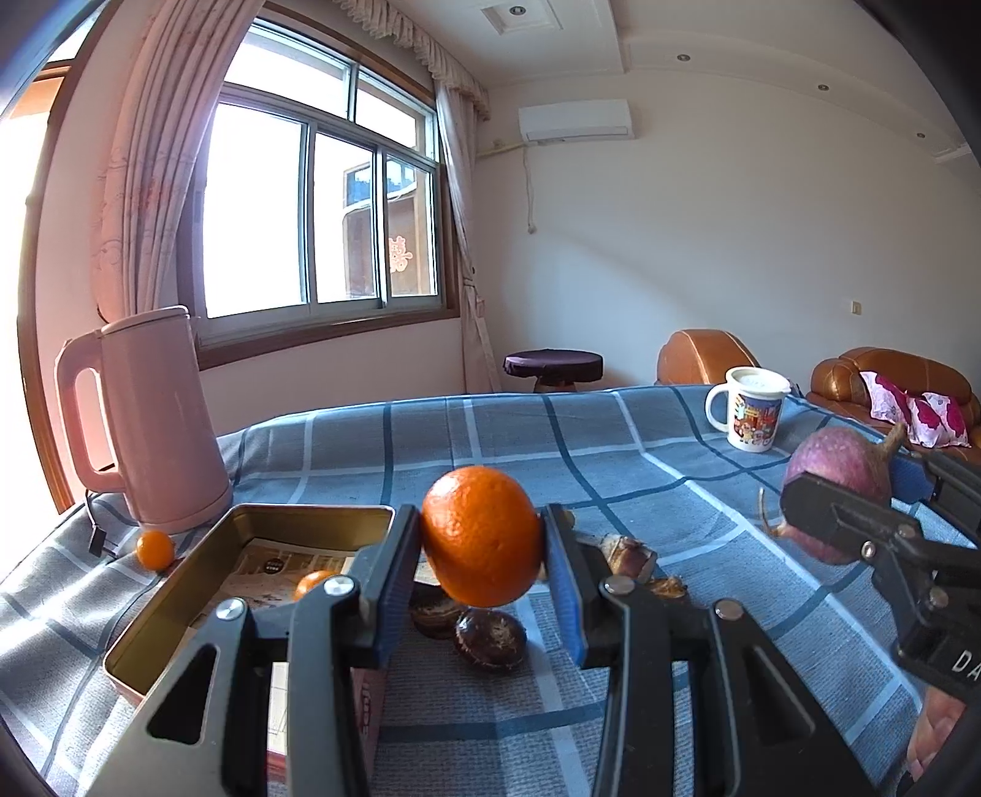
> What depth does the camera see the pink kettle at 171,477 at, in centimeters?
Roughly 28.7 centimeters.
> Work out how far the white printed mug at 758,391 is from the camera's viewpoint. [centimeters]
37.8 centimeters or so.
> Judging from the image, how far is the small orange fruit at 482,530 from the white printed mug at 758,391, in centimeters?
Close to 45.2 centimeters.
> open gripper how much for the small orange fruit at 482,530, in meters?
0.035 meters wide.
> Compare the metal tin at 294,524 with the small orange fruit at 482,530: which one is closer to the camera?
The small orange fruit is in front.
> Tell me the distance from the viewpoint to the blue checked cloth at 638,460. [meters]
Estimated at 0.421 meters.
